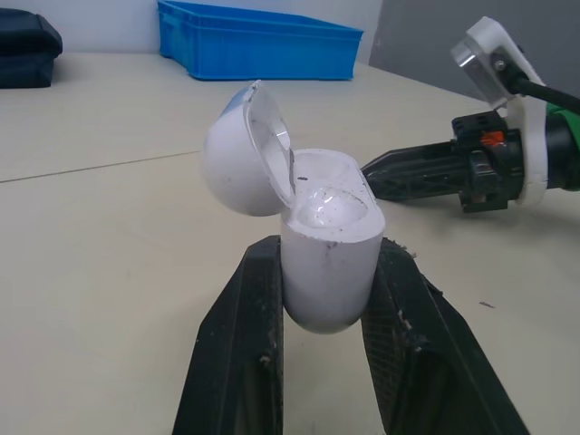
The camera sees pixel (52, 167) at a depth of 24 cm.
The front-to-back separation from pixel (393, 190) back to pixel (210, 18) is 19 cm.
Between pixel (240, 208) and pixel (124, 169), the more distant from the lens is pixel (124, 169).
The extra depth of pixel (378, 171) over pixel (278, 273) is 17 cm.
